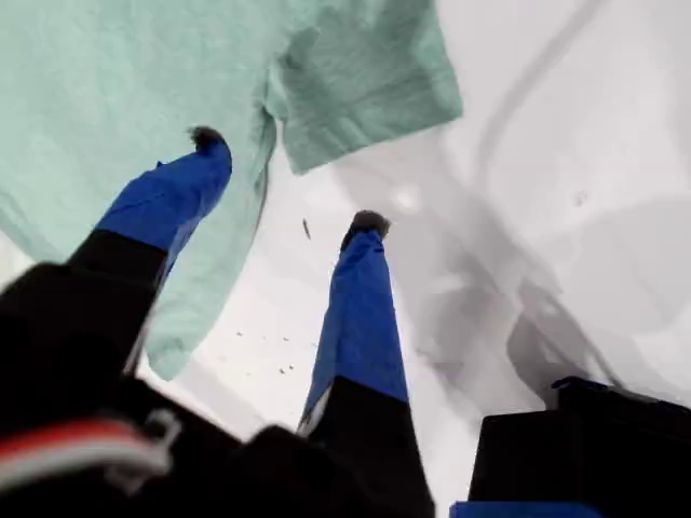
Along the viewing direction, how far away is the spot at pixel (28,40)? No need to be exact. Maybe 0.29 m.
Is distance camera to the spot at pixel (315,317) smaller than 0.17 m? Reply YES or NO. NO
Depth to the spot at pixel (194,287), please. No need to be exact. It's 0.33 m away.
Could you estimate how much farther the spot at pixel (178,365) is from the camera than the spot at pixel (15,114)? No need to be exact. Approximately 0.05 m.
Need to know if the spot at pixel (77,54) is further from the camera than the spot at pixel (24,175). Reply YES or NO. NO
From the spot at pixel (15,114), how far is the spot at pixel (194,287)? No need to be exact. They're about 0.15 m apart.
